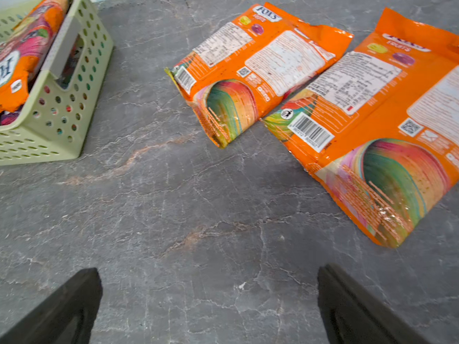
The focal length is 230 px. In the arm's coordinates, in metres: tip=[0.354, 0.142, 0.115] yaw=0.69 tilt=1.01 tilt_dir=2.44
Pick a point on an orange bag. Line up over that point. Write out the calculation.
Orange bag: pixel (269, 59)
Spot straight below the gripper: (244, 291)
Error right in the picture ≈ 0.045 m
Error up in the picture ≈ 0.205 m
Picture right, in the arm's axes = (cos(yaw), sin(yaw)) = (cos(0.69), sin(0.69)) = (0.771, 0.637)
Picture up, in the arm's axes = (-sin(yaw), cos(yaw)) = (-0.637, 0.771)
Move = error right * picture right + error up * picture up = 0.045 * (0.771, 0.637) + 0.205 * (-0.637, 0.771) = (-0.096, 0.187) m
Target = tip + move = (0.354, 0.142) + (-0.096, 0.187) = (0.258, 0.329) m
Length of the move = sqrt((-0.096)^2 + 0.187^2) = 0.210 m
Lined up to begin with (within 0.02 m)? 0.210 >= 0.02, so no
